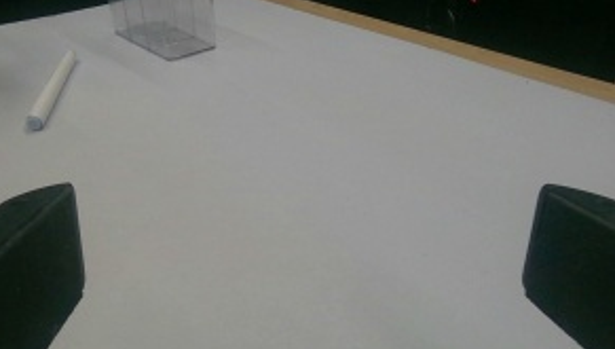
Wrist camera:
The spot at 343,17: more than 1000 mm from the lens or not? no
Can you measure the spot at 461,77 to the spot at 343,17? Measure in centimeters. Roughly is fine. approx. 26 cm
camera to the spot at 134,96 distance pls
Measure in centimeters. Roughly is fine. approx. 38 cm
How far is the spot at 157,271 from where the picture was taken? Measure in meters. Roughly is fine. approx. 0.22 m
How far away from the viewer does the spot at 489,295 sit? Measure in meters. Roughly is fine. approx. 0.23 m
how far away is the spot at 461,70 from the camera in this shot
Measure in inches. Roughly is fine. approx. 18 in
